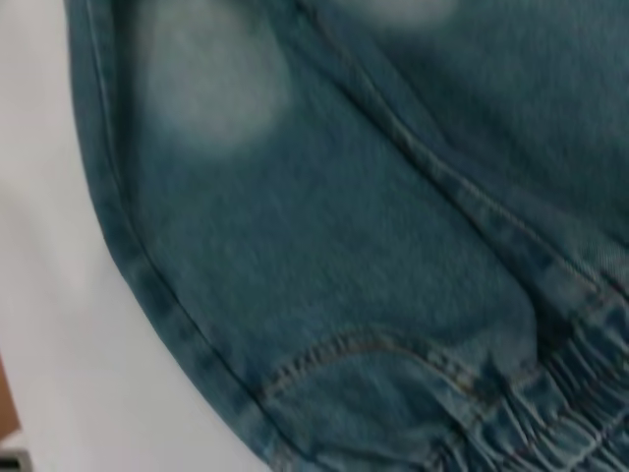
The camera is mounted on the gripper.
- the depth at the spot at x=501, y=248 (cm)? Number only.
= 29.8
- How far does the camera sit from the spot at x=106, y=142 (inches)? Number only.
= 15.5
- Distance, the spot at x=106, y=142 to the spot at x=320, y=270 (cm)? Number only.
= 17.9
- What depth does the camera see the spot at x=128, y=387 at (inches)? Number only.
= 13.0
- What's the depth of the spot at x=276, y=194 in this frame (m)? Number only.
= 0.344
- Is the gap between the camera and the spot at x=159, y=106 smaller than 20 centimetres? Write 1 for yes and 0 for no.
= 0
